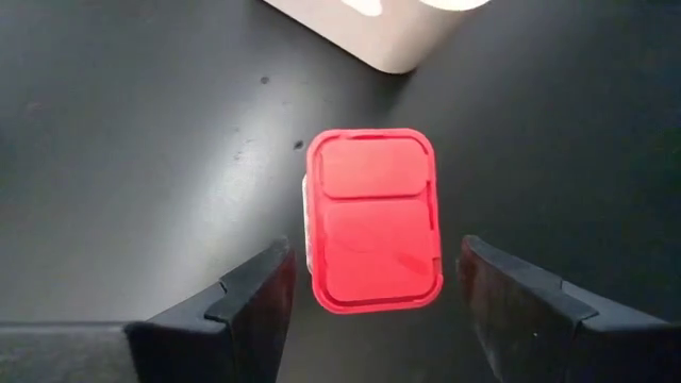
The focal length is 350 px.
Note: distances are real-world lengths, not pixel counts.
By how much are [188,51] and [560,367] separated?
22.3 centimetres

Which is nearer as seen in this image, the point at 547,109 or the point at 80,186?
the point at 80,186

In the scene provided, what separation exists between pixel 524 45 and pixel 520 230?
12.6 centimetres

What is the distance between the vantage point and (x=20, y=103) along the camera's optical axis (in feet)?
0.61

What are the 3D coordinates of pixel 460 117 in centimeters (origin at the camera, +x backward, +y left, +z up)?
(-22.1, -7.5, 5.0)

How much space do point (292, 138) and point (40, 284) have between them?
15.5cm

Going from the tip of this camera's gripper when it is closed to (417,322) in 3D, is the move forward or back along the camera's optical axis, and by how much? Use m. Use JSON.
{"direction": "forward", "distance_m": 0.097}

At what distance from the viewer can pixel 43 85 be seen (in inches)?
7.43

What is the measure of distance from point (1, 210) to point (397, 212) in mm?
208

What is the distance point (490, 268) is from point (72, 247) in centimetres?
20.8

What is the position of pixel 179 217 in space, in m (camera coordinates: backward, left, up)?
(-0.193, 0.092, -0.013)

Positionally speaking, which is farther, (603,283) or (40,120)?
(603,283)

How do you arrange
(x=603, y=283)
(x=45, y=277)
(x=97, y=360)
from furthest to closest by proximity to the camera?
(x=603, y=283), (x=45, y=277), (x=97, y=360)

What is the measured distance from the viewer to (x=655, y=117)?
242 millimetres

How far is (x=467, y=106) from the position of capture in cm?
22.3

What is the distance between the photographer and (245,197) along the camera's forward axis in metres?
0.20

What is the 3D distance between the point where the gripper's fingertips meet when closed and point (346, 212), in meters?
0.02

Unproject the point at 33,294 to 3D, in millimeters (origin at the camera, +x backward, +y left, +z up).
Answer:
(-179, 163, -52)

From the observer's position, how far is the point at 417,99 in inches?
8.59

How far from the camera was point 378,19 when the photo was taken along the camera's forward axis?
165 millimetres

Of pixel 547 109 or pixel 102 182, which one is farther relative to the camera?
pixel 547 109

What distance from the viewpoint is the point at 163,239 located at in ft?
0.62

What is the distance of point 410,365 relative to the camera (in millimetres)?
204

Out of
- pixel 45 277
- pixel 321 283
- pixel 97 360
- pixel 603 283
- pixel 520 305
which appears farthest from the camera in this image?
pixel 603 283

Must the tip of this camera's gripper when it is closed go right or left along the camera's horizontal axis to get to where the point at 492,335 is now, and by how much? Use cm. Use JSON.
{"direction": "right", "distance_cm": 2.7}

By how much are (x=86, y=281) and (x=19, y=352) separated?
0.18 m

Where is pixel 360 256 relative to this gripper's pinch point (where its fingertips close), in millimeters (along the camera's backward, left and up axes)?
(-11, 4, -3)
